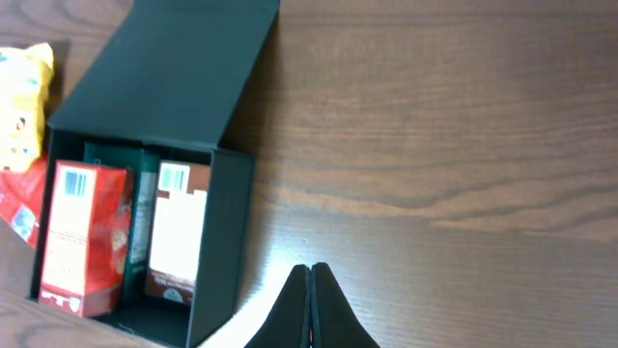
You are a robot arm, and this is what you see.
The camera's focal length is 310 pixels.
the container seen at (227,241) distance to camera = 30.7 centimeters
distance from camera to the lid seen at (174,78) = 31.8 centimeters
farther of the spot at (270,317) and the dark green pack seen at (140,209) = the dark green pack seen at (140,209)
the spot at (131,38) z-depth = 36.6 centimeters
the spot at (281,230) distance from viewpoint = 33.2 centimeters
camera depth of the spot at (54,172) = 31.3 centimeters
